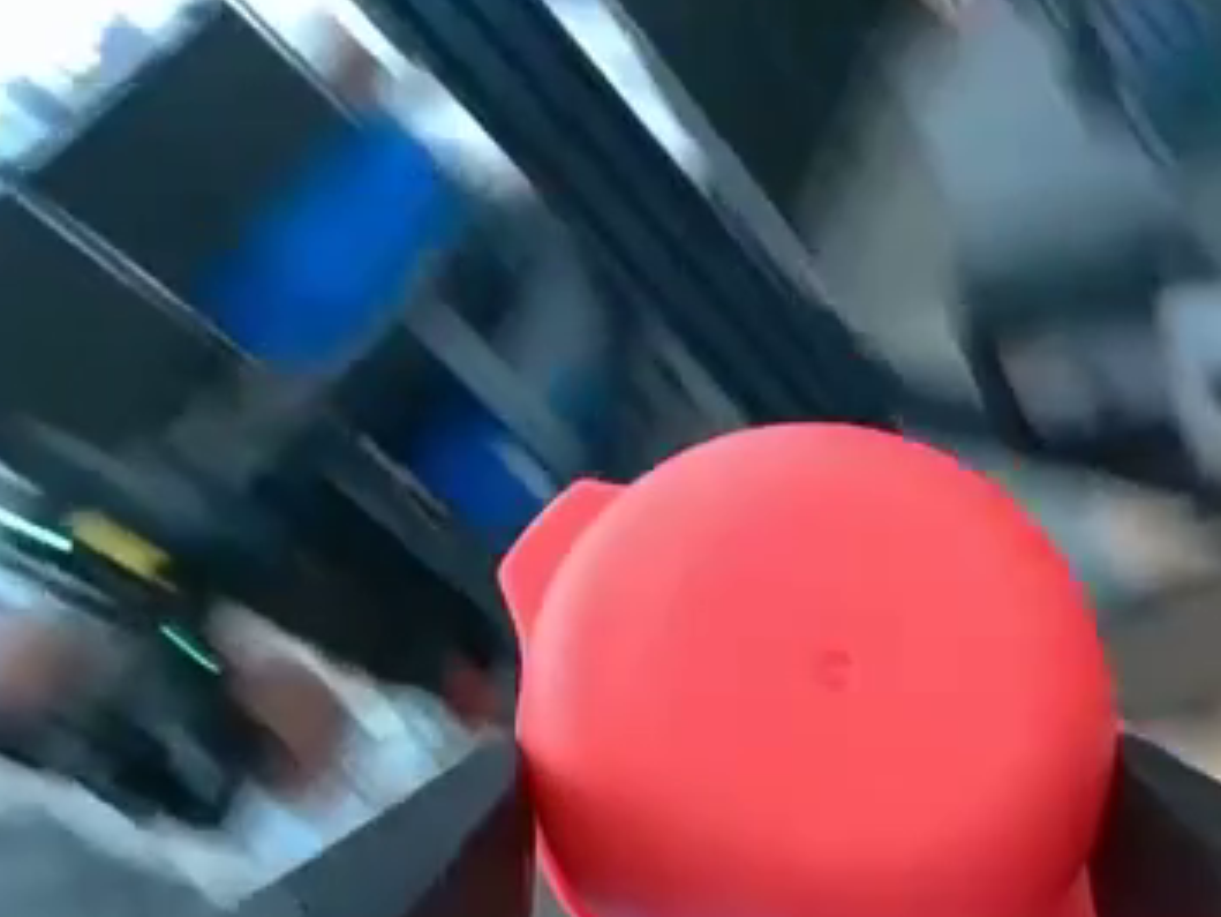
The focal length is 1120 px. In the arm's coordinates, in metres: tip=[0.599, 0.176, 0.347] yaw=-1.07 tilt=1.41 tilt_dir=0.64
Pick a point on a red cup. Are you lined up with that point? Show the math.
Red cup: pixel (821, 714)
Spot straight below the gripper: (806, 795)
Gap right in the image ≈ 0.011 m
Gap up in the image ≈ -0.008 m, ignoring height (the point only appears above the landing spot because of the viewpoint)
Image right, in the arm's axes = (cos(yaw), sin(yaw)) = (cos(-1.07), sin(-1.07)) = (0.480, -0.877)
Image up, in the arm's axes = (-sin(yaw), cos(yaw)) = (0.877, 0.480)
Move = gap right × image right + gap up × image up = 0.011 × (0.480, -0.877) + (-0.008) × (0.877, 0.480) = (-0.002, -0.013) m
Goal = tip + move = (0.599, 0.176) + (-0.002, -0.013) = (0.597, 0.163) m
Length of the move = √((-0.002)² + (-0.013)²) = 0.013 m
Lined up (within 0.02 m)? 0.013 < 0.02, so yes
